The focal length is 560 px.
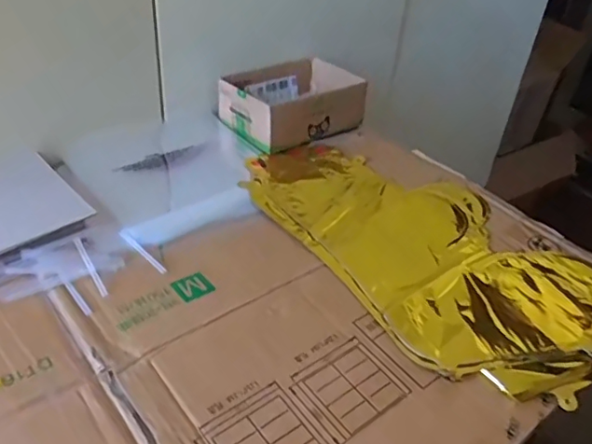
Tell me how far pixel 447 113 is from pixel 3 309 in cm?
105.7

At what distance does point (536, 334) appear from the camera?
530 millimetres

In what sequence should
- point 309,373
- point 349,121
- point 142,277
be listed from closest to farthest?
1. point 309,373
2. point 142,277
3. point 349,121

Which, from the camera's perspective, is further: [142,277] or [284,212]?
[284,212]

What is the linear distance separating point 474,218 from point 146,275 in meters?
0.398

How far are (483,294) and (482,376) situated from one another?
104mm

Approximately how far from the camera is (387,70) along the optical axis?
49.51 inches

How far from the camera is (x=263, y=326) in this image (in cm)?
51.4

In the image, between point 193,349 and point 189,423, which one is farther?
point 193,349

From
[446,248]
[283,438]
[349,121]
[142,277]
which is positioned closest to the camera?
[283,438]

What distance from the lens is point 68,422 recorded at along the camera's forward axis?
1.390 feet

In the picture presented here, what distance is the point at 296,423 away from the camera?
441 millimetres

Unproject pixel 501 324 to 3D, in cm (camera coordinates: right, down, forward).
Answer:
(20.0, 10.0, 53.8)

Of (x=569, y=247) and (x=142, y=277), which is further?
(x=569, y=247)

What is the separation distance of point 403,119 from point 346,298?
883mm

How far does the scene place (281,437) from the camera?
430 millimetres

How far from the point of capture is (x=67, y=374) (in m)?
0.460

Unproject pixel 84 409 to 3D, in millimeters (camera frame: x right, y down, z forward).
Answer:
(-164, 146, 435)

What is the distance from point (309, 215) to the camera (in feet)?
2.146

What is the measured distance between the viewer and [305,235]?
0.619m

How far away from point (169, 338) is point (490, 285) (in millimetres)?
328

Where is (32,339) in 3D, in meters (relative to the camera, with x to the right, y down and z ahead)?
(-0.229, 0.103, 0.489)

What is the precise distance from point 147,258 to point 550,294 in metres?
0.423
